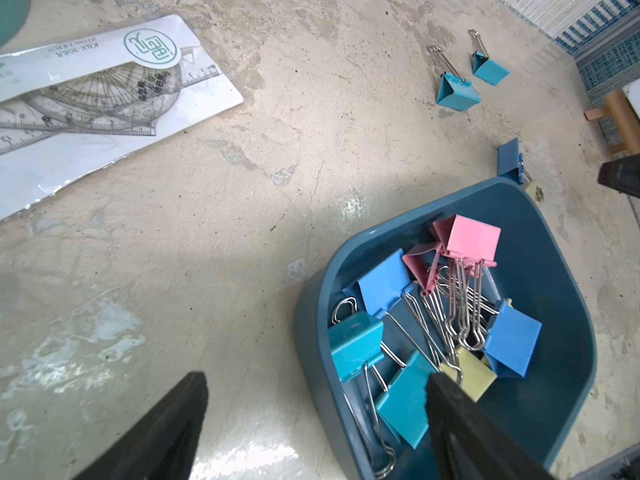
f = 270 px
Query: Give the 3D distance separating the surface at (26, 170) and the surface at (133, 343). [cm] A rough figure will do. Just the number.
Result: 10
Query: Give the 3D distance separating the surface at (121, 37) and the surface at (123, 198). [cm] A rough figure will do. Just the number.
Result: 10
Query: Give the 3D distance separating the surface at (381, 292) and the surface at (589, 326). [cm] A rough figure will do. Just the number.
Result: 17
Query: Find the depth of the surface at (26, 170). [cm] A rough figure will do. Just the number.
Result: 14
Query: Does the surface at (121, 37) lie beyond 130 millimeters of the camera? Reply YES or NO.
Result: YES
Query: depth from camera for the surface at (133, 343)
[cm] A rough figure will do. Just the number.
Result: 14
